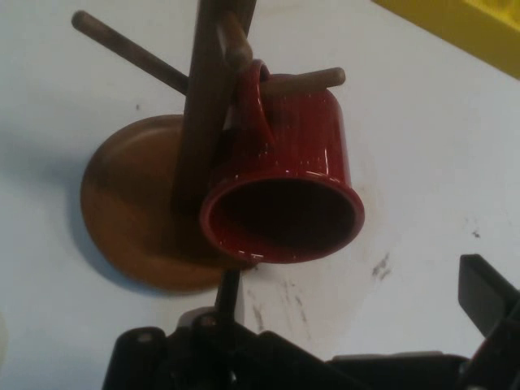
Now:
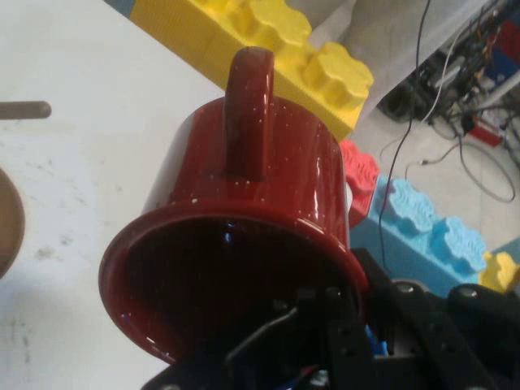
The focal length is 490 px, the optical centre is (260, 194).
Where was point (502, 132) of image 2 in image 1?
out of view
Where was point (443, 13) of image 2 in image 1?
out of view
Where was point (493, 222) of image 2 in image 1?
out of view
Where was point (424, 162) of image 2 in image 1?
out of view
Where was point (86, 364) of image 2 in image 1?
[356, 320]
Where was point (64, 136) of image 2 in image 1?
hidden
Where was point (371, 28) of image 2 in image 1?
out of view
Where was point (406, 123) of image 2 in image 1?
out of view
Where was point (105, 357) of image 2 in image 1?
[371, 312]
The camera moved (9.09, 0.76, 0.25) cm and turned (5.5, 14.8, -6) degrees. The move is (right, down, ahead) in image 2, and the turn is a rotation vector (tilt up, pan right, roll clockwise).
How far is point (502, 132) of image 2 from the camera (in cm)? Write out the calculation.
Same point in image 1: out of view, so can't triangulate
Depth by eye ≈ 234.8 cm
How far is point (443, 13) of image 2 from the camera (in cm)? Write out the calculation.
Same point in image 1: out of view, so can't triangulate
Depth by eye ≈ 87.0 cm
